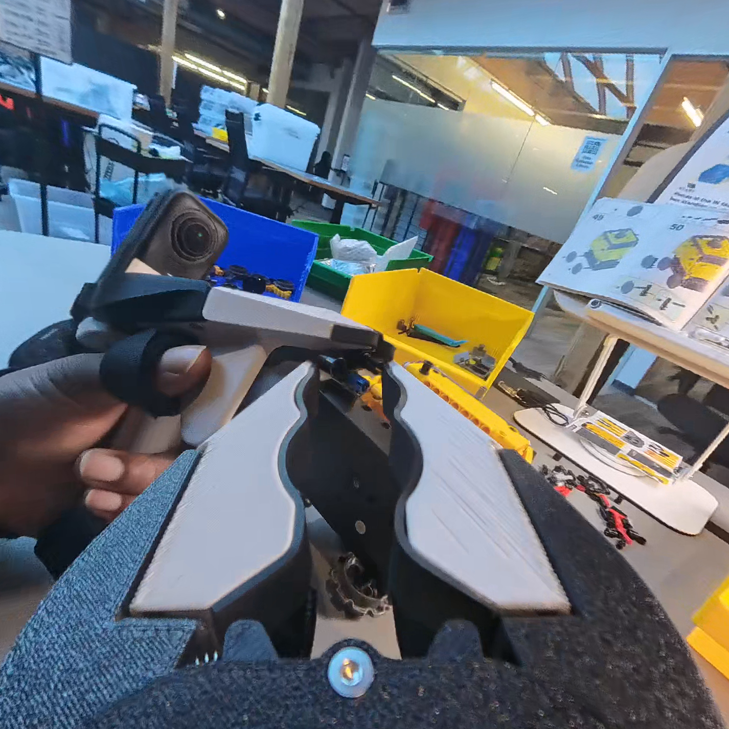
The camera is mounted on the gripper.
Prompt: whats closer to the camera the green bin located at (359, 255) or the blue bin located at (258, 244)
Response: The blue bin.

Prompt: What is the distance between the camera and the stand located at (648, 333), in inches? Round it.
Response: I'd estimate 18 inches.

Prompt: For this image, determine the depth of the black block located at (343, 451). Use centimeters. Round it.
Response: Its depth is about 22 centimeters.

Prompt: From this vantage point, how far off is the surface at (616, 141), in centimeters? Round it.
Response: The camera is 380 centimeters from the surface at (616, 141).

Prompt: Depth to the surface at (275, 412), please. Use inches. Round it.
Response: It's roughly 4 inches from the lens.

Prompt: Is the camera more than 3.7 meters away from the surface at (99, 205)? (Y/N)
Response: N

